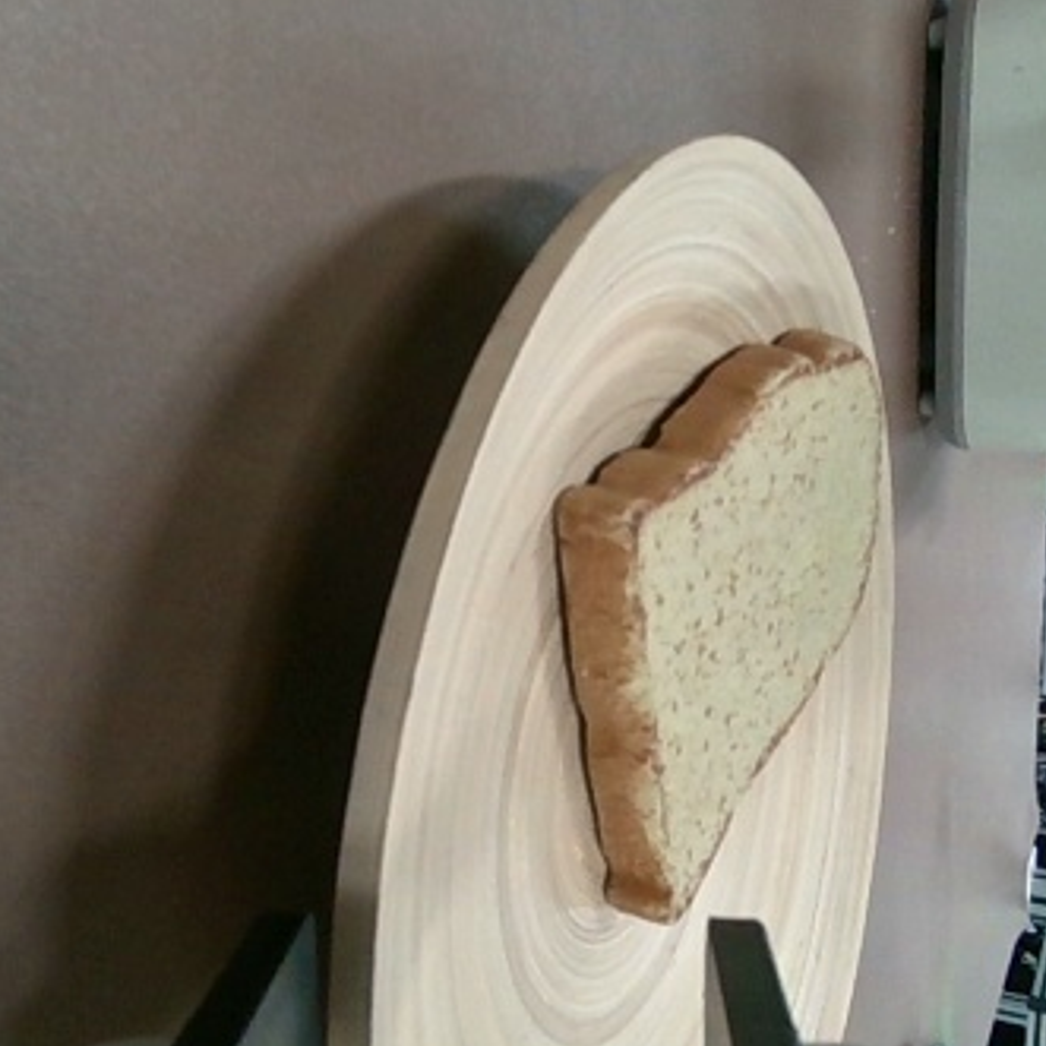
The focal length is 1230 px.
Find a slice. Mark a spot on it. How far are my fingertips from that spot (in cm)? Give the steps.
Where the fingertips would meet: at (508, 1026), depth ≈ 16.4 cm
Slice: at (718, 541), depth ≈ 28.5 cm
Ahead = object depth - fingertip depth = 28.5 - 16.4 = 12.1 cm
Right of the fingertips ≈ 4.1 cm
Down from the fingertips ≈ -6.7 cm
Distance = √(ahead² + right² + down²) = √(12.1² + 4.1² + (-6.7)²) = 14.4 cm
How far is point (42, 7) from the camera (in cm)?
15.6
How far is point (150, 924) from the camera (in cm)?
18.5
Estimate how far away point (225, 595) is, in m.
0.194
